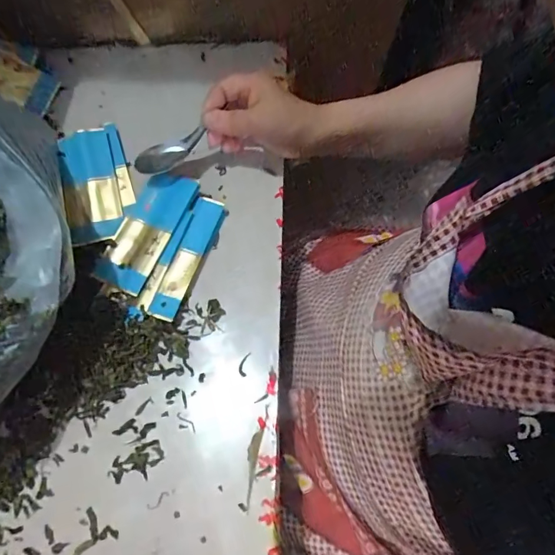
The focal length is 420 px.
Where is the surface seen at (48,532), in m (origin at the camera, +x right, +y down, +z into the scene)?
(-0.179, 0.199, 0.329)

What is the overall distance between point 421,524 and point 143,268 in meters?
0.308

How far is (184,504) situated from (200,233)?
9.26 inches

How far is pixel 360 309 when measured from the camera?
1.160ft

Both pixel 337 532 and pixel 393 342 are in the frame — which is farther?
pixel 337 532

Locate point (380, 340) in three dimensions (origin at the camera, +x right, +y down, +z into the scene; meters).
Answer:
(0.077, 0.047, 0.315)

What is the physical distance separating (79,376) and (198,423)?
0.377ft

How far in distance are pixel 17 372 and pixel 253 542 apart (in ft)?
0.705

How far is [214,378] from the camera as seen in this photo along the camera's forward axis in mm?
367

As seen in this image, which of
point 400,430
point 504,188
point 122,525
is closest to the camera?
point 504,188

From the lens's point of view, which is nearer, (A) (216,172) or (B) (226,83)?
(B) (226,83)

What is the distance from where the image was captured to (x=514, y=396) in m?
0.208

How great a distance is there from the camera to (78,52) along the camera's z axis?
540 millimetres

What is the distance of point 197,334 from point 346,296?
140 mm

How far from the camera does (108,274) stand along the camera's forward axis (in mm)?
404

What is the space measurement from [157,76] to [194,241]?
0.372m

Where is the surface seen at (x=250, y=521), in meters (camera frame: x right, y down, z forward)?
(-0.021, 0.189, 0.326)

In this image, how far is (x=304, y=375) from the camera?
1.331 ft

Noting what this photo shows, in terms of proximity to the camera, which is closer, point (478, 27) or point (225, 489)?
point (225, 489)

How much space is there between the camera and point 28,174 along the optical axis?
1.144 feet

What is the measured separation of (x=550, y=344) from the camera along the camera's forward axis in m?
0.183

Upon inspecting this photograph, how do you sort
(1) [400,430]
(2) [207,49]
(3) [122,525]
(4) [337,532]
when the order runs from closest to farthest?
(1) [400,430] → (3) [122,525] → (4) [337,532] → (2) [207,49]

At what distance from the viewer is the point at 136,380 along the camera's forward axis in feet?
1.209
